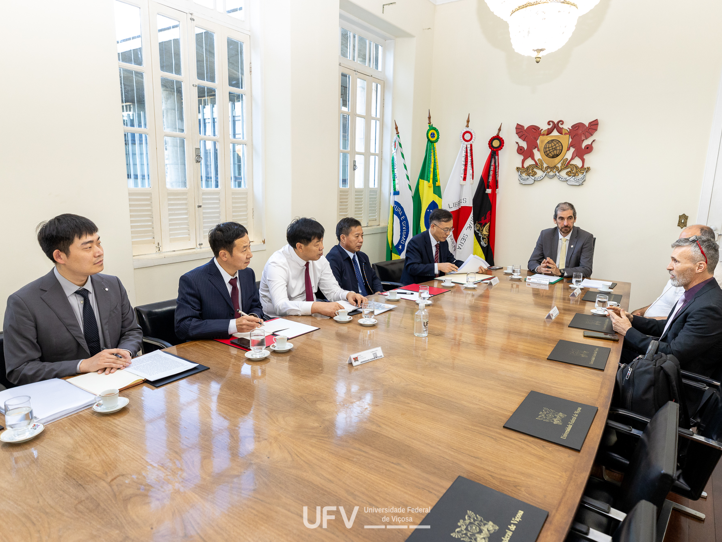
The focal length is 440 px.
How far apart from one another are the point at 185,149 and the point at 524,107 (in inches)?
153

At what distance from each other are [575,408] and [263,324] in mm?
1477

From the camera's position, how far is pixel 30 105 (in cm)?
251

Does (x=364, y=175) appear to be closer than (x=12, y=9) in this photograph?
No

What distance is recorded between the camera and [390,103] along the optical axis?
19.0 ft

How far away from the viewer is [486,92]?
217 inches

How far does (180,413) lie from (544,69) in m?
5.36

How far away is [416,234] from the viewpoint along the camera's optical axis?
18.9 feet

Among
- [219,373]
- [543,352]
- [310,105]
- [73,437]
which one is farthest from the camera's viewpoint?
[310,105]

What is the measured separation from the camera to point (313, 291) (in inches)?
120

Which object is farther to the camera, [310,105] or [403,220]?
[403,220]

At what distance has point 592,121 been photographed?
16.0 ft

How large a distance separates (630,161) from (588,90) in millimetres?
924

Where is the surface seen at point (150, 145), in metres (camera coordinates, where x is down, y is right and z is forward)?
(-0.96, -1.62, 3.43)

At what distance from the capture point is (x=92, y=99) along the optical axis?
2763 millimetres

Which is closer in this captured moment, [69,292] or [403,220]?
[69,292]

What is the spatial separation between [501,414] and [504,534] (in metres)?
0.54

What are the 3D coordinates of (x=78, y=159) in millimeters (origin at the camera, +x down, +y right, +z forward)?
(-678, -1729, 2735)

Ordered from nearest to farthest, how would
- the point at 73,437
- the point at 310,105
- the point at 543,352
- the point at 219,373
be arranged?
the point at 73,437
the point at 219,373
the point at 543,352
the point at 310,105

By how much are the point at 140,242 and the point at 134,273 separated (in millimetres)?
301

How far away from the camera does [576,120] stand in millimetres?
5016

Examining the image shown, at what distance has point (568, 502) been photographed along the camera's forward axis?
1.04m

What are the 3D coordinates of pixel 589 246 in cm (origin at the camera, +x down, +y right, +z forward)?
(-23, 218, 420)
